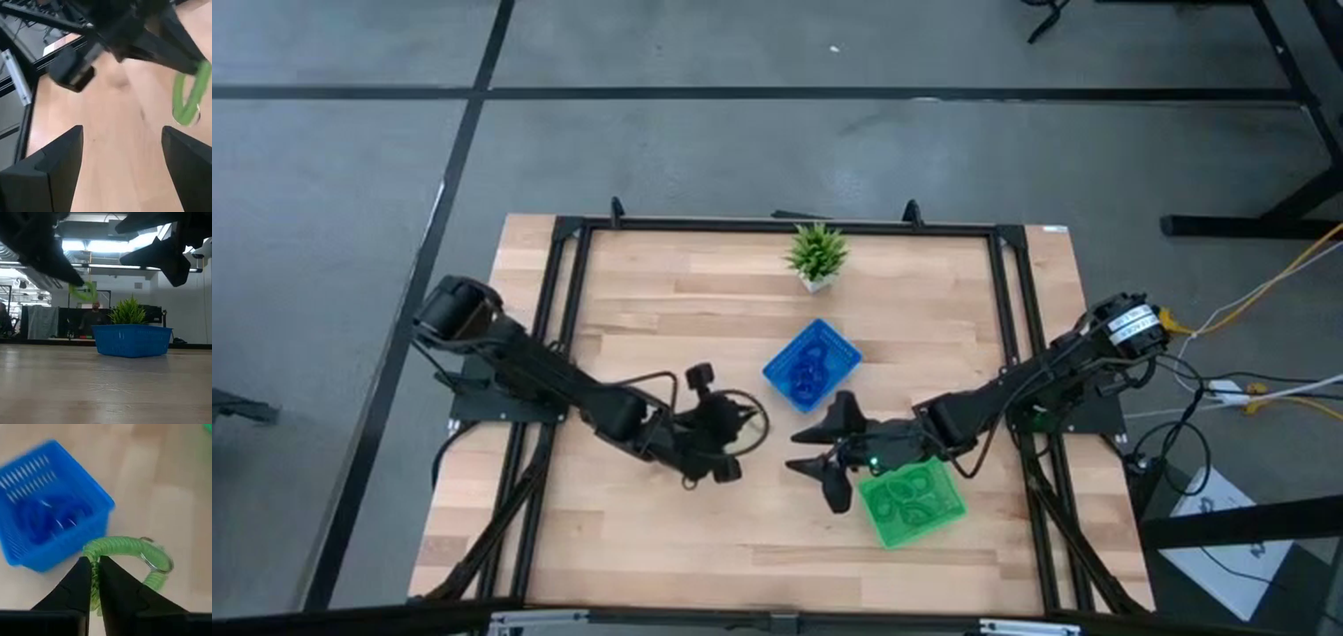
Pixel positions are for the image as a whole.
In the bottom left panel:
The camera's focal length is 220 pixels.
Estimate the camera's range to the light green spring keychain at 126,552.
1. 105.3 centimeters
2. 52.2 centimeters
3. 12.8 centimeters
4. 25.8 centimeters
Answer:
3
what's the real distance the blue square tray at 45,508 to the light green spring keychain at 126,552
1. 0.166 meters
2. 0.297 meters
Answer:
1
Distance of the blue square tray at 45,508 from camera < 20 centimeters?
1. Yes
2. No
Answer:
2
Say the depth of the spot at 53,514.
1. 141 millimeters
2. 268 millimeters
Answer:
2
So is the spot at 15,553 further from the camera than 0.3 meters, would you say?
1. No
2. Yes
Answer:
1
